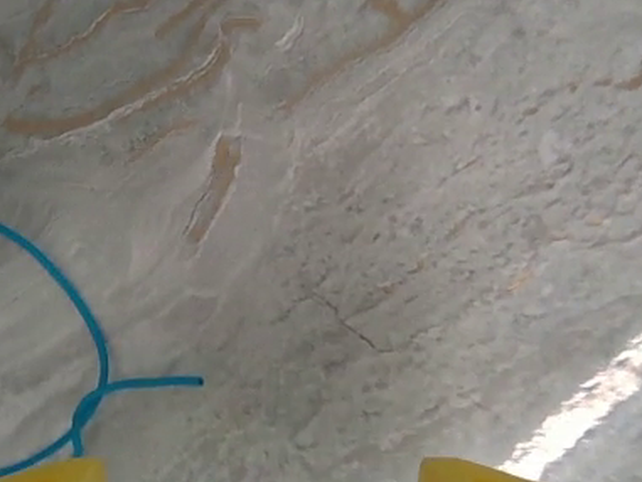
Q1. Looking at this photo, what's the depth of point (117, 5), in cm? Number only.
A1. 14.2

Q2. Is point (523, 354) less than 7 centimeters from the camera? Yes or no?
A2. No.

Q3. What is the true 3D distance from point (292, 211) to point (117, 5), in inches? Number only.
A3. 2.3

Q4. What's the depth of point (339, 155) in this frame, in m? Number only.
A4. 0.142

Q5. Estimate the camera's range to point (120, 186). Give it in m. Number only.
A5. 0.142

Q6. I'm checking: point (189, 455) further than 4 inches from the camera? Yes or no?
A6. Yes.

